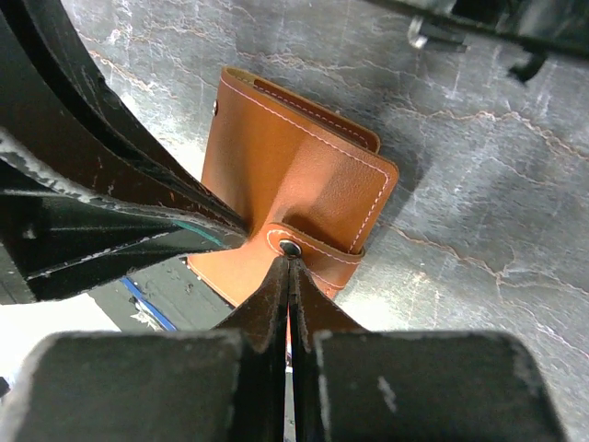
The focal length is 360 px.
Ranking the spot at pixel [82, 250] and the spot at pixel [154, 308] by depth, the farther comes out as the spot at pixel [154, 308].
The actual distance between the spot at pixel [82, 250] and the spot at pixel [154, 308] is close to 15.0 centimeters.
Along the camera's viewing axis, the spot at pixel [447, 147] is 12.3 centimeters out.
Measured in 3D, the distance from the spot at pixel [482, 189] to the spot at pixel [360, 272] is 6.1 centimeters.
The direct distance between the spot at pixel [507, 230] and the spot at pixel [213, 316] works out to 17.0 centimeters.
The spot at pixel [507, 230] has a depth from the camera of 12.3 centimeters.
